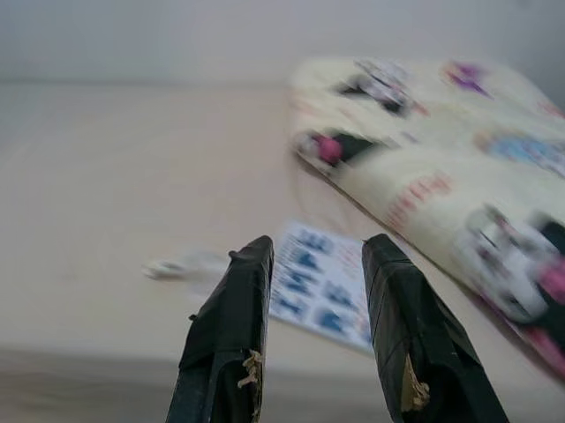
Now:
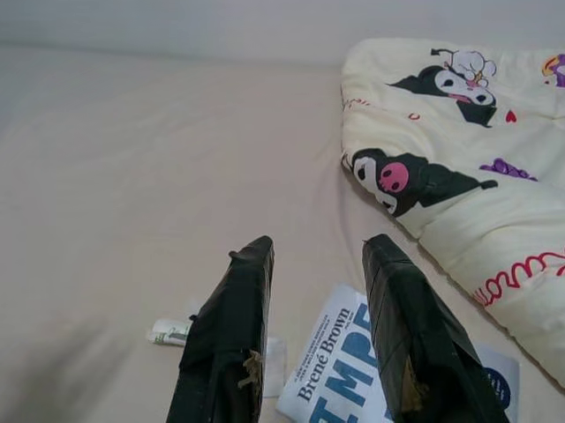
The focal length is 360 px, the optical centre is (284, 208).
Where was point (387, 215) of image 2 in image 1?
[326, 181]
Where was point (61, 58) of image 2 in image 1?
[50, 94]
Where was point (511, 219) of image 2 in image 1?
[406, 165]
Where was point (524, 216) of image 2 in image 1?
[414, 162]
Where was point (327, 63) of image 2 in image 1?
[279, 82]
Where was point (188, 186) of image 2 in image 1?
[173, 178]
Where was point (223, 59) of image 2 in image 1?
[193, 85]
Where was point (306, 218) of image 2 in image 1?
[268, 191]
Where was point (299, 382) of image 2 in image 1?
hidden
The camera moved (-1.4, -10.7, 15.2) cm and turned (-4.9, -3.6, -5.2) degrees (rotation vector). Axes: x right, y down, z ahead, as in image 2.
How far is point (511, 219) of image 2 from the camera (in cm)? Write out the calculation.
Same point in image 1: (406, 165)
Lens distortion: small
Without the rotation = (406, 165) rotated by (4.9, 3.6, 5.2) degrees = (439, 145)
Disparity in y = 145 - 219 = -74 px
Pixels from centre = 145 - 208 = -63 px
Depth = (focal length * move down - pixels from centre * move ahead) / disparity = (360 * (-10.7) - (-63) * 15.2) / (-74) = (-3852 - (-957.6)) / (-74) = -2894.4 / (-74) = 39.1 cm
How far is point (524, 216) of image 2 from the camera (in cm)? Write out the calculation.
Same point in image 1: (414, 162)
Lens distortion: small
Without the rotation = (414, 162) rotated by (4.9, 3.6, 5.2) degrees = (447, 142)
Disparity in x = 447 - 524 = -77 px
Pixels from centre = 447 - 284 = 163 px
Depth = (focal length * move right - pixels from centre * move ahead) / disparity = (360 * (-1.4) - 163 * 15.2) / (-77) = (-504 - 2477.6) / (-77) = -2981.6 / (-77) = 38.7 cm
